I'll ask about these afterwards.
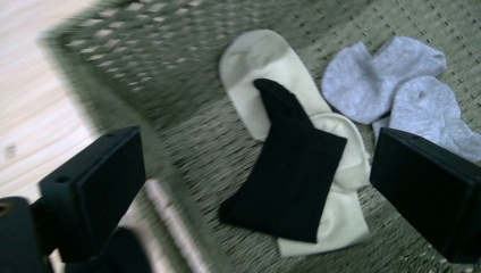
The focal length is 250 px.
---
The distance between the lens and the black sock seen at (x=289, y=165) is 20.0 cm.
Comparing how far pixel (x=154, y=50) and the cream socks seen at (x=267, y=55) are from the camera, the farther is the cream socks seen at (x=267, y=55).
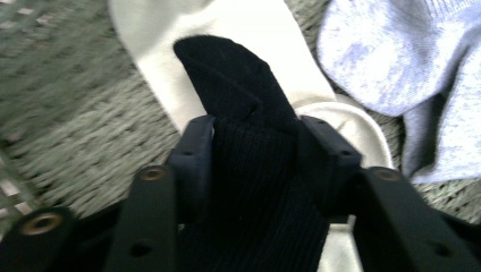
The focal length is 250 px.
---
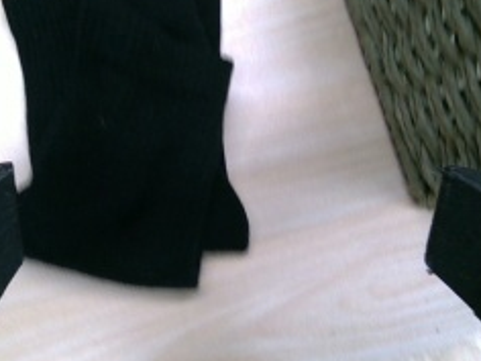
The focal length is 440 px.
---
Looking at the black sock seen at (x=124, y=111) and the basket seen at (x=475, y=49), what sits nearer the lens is the basket.
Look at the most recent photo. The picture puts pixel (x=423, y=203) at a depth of 20.0 cm.
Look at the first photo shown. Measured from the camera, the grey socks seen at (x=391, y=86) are 21.9 cm away.
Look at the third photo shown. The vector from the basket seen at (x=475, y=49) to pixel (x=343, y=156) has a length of 7.0 cm.
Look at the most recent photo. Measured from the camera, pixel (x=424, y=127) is 18.6 cm away.
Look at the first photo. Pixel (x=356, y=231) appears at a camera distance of 21.3 cm.
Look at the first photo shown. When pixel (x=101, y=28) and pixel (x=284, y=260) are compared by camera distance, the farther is pixel (x=284, y=260).
